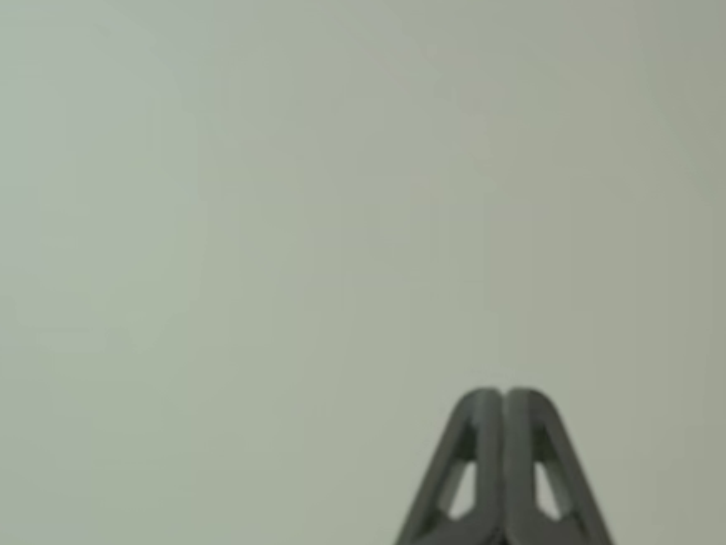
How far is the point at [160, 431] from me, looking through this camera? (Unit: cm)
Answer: 85.1 centimeters
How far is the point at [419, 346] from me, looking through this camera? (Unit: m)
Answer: 0.780 meters
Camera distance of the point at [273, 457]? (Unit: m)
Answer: 0.846 meters
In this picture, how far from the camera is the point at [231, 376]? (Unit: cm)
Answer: 81.7 centimeters
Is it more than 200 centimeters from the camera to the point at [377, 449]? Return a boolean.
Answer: false
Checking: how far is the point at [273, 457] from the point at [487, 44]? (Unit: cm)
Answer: 45.4 centimeters
